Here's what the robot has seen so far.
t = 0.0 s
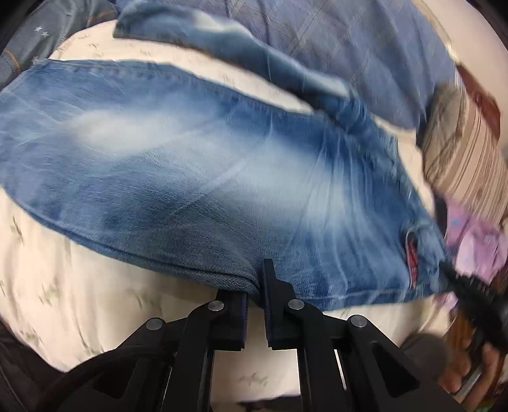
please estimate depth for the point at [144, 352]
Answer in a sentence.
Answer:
The picture puts the point at [144, 352] at a depth of 1.9 inches.
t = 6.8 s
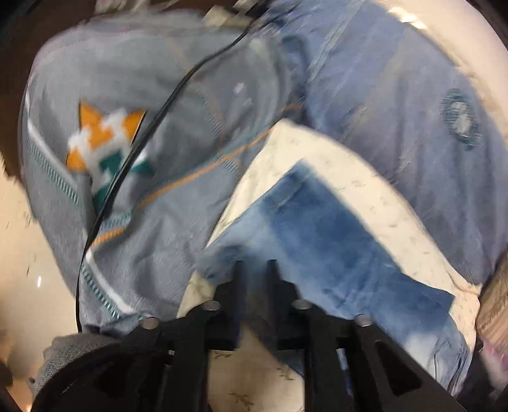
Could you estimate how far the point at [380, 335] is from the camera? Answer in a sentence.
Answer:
The camera sees the point at [380, 335] at a depth of 2.0 inches.
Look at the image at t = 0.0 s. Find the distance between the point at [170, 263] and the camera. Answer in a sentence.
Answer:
The camera sees the point at [170, 263] at a depth of 4.4 inches.
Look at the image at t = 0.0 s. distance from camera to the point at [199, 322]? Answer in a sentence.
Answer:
The point at [199, 322] sits 2.5 inches from the camera.
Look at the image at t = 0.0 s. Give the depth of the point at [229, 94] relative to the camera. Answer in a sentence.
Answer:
Measured from the camera, the point at [229, 94] is 7.6 inches away.
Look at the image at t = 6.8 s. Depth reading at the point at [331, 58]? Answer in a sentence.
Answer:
The camera sees the point at [331, 58] at a depth of 12.8 inches.
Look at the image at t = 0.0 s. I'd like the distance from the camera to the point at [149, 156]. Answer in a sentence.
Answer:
Measured from the camera, the point at [149, 156] is 5.1 inches away.
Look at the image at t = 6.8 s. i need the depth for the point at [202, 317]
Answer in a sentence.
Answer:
The distance from the camera to the point at [202, 317] is 2.6 inches.
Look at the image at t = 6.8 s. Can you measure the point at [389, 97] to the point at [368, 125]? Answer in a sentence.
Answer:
The distance separating the point at [389, 97] and the point at [368, 125] is roughly 3.4 inches.
